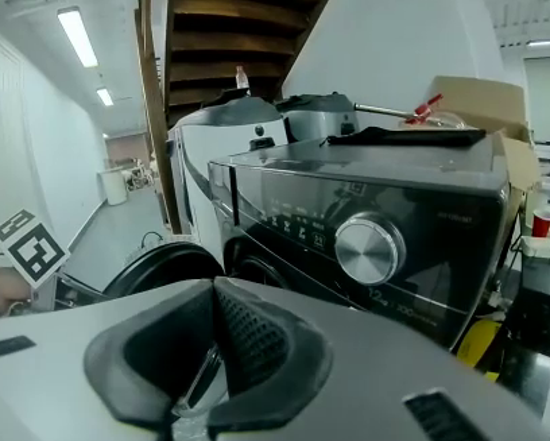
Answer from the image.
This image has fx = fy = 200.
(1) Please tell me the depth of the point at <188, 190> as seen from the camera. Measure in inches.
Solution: Approximately 38.6 in.
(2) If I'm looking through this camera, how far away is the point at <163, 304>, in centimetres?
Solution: Approximately 7.5 cm.
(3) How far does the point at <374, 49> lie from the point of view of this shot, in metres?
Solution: Approximately 1.131 m.
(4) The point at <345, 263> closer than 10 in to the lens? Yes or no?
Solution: Yes.
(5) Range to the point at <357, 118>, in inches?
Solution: Approximately 54.1 in.
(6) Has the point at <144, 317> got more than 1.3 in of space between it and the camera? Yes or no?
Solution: Yes.
